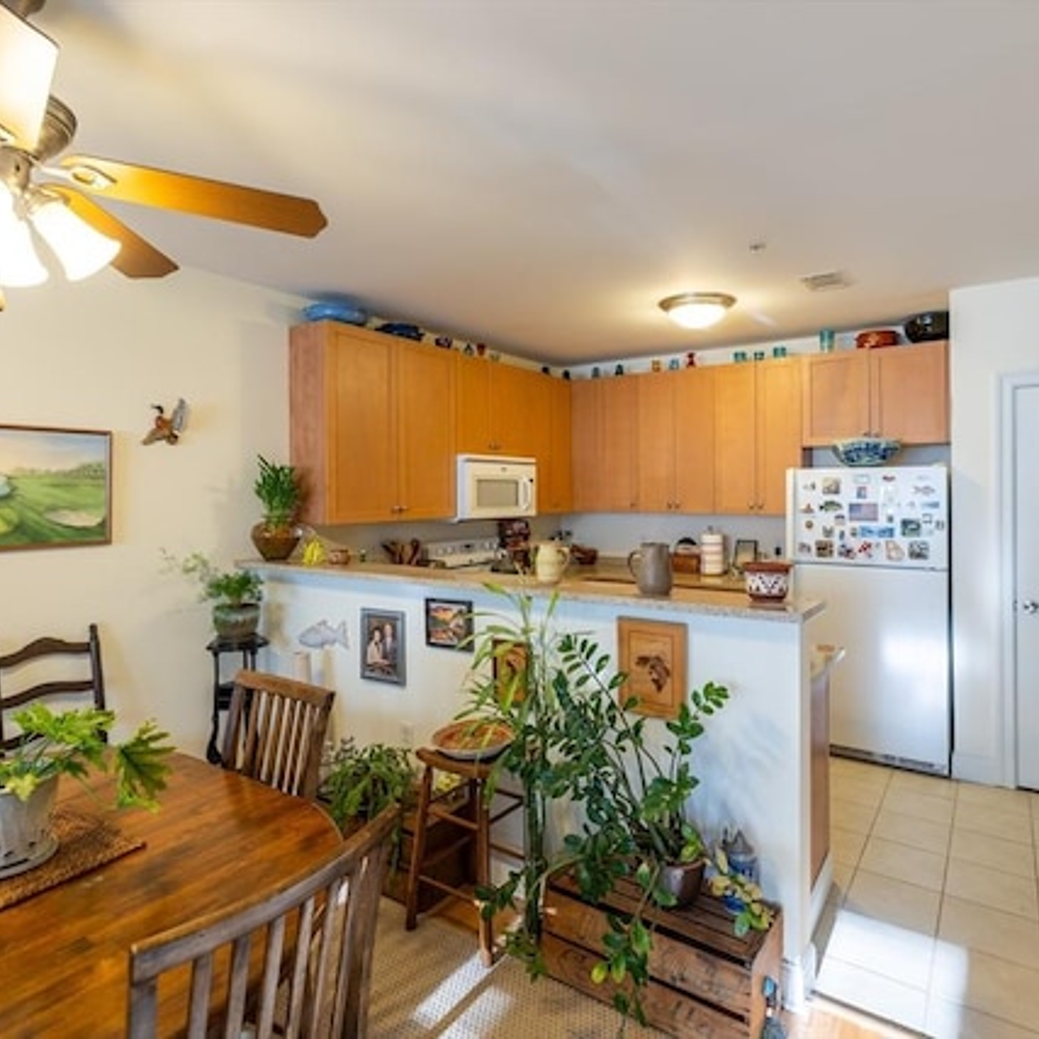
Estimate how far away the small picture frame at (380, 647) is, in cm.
283.0
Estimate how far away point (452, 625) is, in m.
2.613
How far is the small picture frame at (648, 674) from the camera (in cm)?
208.0
